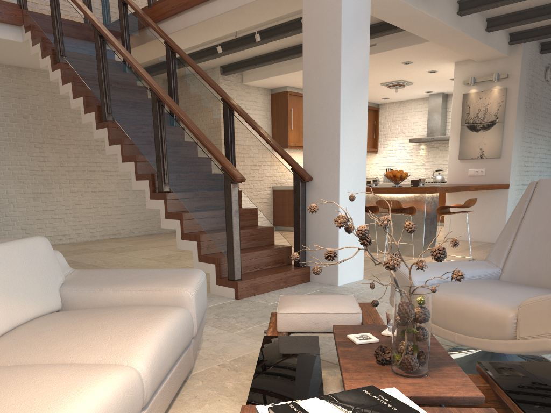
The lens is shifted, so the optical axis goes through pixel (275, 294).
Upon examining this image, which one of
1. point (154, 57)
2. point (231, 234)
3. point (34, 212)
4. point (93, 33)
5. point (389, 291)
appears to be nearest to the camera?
point (231, 234)

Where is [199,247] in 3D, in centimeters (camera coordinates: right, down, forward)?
(-70, -44, 437)

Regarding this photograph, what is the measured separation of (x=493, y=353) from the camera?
2536 mm

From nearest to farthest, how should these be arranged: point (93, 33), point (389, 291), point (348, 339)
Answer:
point (348, 339), point (389, 291), point (93, 33)

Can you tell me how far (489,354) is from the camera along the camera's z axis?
8.34 ft

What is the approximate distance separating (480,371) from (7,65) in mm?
8433

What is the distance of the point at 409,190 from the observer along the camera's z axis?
571 centimetres

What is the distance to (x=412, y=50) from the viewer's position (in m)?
6.75

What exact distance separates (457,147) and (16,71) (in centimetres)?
717

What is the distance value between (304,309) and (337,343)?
0.44 meters

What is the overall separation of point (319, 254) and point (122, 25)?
13.9 feet

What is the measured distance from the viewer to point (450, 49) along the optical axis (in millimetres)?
6468

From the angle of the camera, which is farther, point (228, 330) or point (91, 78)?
point (91, 78)

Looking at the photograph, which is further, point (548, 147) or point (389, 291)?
point (548, 147)

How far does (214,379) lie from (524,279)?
185 cm

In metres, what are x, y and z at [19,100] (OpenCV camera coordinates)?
(-4.11, -3.11, 7.53)

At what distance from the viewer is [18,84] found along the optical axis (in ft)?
24.5

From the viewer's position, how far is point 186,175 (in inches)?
173

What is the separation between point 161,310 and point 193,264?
2343mm

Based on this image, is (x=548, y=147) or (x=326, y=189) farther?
(x=548, y=147)

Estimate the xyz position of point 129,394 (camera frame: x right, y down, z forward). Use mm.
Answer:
(-470, 325, 1508)

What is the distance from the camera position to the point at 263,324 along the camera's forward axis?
3400 mm

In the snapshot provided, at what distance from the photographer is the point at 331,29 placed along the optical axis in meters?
4.14
